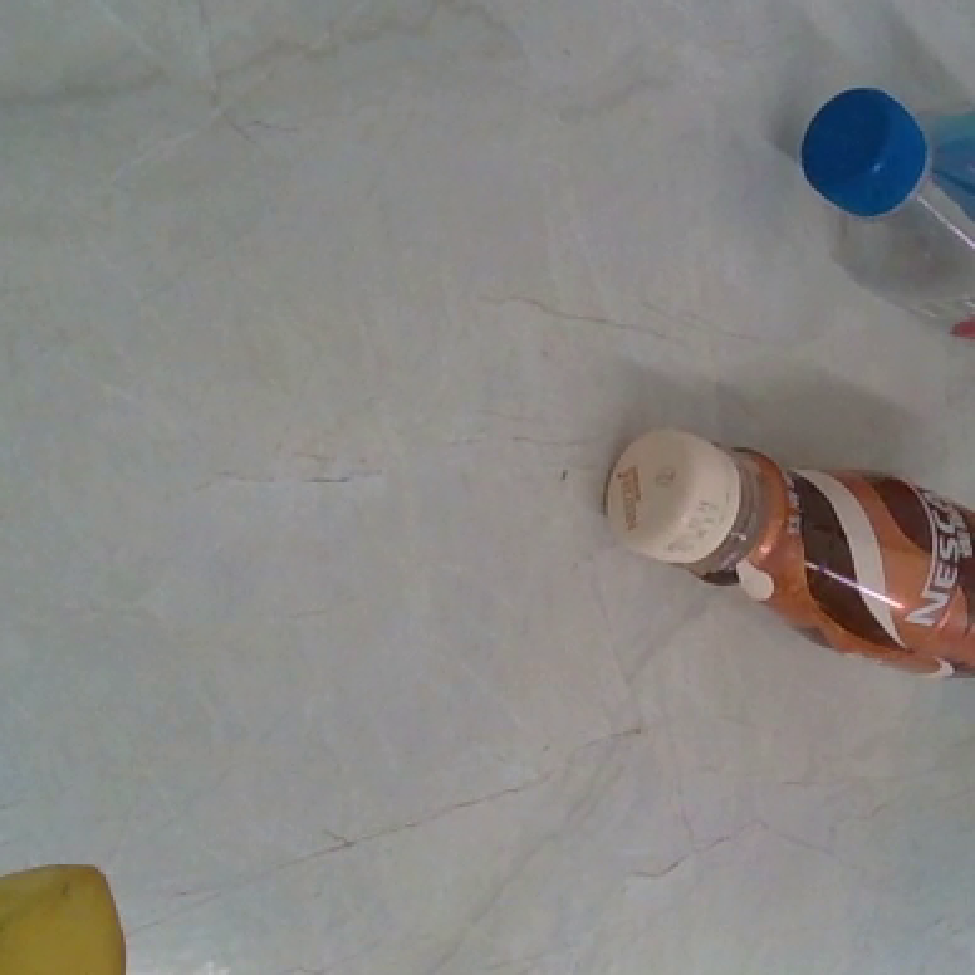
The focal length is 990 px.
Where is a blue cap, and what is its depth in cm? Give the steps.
Position in the image: (865, 152)
Opposite edges: (815, 119), (916, 186)
Span in the image = √((916 − 815)² + (186 − 119)²) = 121 px
Actual span ≈ 3.3 cm
Depth = focal length × actual span / span in the image = 990 × 3.3 / 121 = 27.0 cm
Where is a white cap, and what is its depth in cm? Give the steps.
Position in the image: (672, 486)
Opposite edges: (612, 476), (734, 517)
Span in the image = √((734 − 612)² + (517 − 476)²) = 129 px
Actual span ≈ 3.3 cm
Depth = focal length × actual span / span in the image = 990 × 3.3 / 129 = 25.3 cm
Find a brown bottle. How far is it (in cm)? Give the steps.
Position in the image: (900, 579)
Opposite edges: (799, 626), (849, 474)
Span in the image = √((849 − 799)² + (626 − 474)²) = 160 px
Actual span ≈ 4.5 cm
Depth = focal length × actual span / span in the image = 990 × 4.5 / 160 = 27.8 cm
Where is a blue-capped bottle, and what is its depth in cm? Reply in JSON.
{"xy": [966, 229], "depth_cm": 28.8}
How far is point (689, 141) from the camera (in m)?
0.262
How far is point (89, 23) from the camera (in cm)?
15.4
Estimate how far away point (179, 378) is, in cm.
17.3
